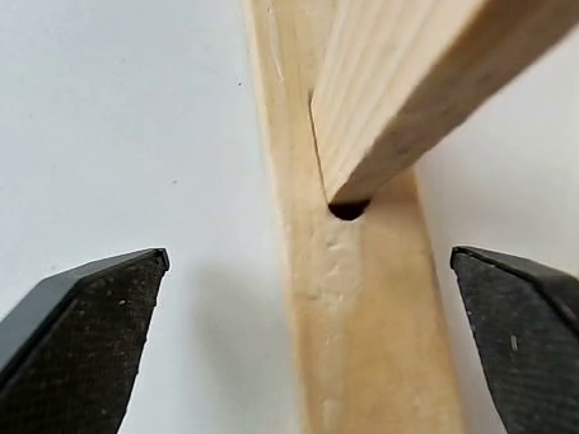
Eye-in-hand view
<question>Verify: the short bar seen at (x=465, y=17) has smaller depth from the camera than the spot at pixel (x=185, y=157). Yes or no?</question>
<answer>yes</answer>
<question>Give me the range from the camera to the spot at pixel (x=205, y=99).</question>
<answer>124 millimeters, roughly.</answer>
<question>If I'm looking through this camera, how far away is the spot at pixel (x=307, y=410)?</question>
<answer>The spot at pixel (x=307, y=410) sits about 91 millimeters away.</answer>
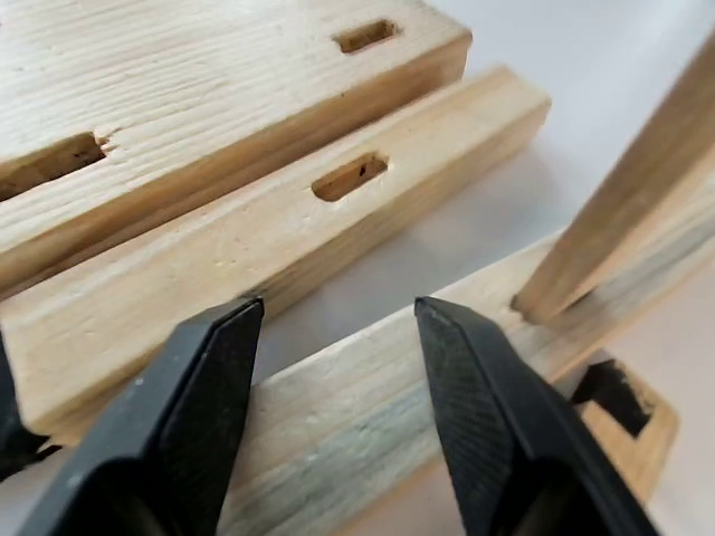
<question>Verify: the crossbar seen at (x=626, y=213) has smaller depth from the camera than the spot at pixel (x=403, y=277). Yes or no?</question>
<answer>yes</answer>
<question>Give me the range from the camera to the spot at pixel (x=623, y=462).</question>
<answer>97 millimeters, roughly.</answer>
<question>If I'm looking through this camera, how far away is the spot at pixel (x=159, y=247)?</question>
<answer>The spot at pixel (x=159, y=247) sits about 102 millimeters away.</answer>
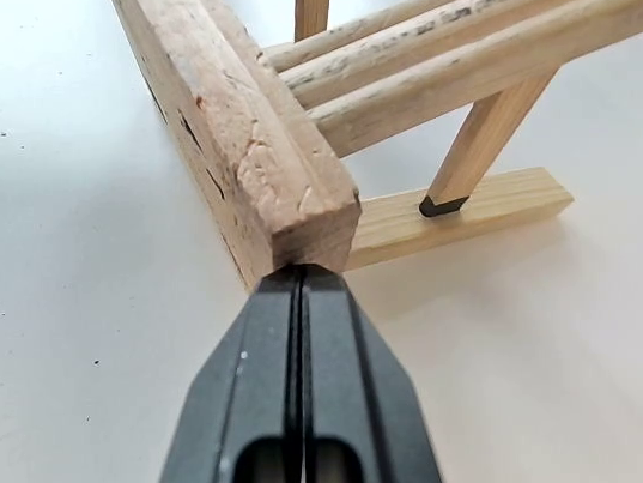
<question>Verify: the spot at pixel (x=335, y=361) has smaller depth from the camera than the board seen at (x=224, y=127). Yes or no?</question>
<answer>yes</answer>
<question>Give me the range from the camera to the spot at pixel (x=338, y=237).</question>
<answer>96 millimeters, roughly.</answer>
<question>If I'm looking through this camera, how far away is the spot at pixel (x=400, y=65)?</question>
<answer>The spot at pixel (x=400, y=65) sits about 103 millimeters away.</answer>
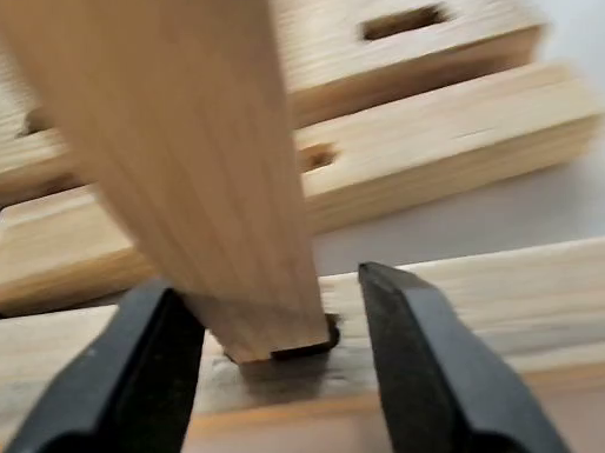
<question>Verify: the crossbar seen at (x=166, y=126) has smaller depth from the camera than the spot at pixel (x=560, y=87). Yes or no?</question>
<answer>yes</answer>
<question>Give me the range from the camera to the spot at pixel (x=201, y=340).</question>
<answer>83 millimeters, roughly.</answer>
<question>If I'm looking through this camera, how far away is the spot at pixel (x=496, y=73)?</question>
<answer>The spot at pixel (x=496, y=73) sits about 161 millimeters away.</answer>
